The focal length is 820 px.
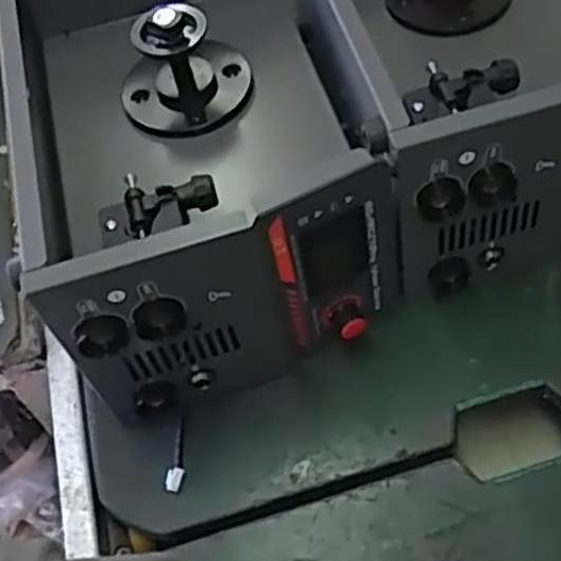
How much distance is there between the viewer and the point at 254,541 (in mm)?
558

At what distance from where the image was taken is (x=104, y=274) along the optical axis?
1.577 feet

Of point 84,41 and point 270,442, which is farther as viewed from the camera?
point 84,41

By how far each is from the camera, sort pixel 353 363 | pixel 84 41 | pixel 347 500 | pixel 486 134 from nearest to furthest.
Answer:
pixel 486 134, pixel 347 500, pixel 353 363, pixel 84 41

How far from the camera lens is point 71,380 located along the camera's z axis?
64.9cm

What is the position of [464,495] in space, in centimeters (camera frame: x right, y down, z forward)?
(12.5, 14.5, 54.8)

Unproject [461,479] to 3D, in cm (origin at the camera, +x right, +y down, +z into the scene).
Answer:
(12.4, 13.7, 55.6)

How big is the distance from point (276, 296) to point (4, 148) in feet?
1.30

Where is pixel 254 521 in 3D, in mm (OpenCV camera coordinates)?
(-17, 165, 567)

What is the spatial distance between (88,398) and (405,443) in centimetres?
23.9

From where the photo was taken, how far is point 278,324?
57.6 centimetres

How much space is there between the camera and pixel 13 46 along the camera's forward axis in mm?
609

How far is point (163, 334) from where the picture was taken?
1.730ft

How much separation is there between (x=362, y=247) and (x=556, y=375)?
0.576 feet

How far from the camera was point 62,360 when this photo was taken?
2.173ft

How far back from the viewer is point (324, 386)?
62.1 cm

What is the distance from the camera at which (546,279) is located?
0.64 meters

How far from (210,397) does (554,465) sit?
0.817 ft

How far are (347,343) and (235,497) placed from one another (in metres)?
0.14

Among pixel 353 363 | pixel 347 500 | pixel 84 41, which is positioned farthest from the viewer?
pixel 84 41

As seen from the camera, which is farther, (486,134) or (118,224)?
(118,224)

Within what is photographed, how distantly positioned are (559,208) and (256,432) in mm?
275

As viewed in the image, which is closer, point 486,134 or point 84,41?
point 486,134
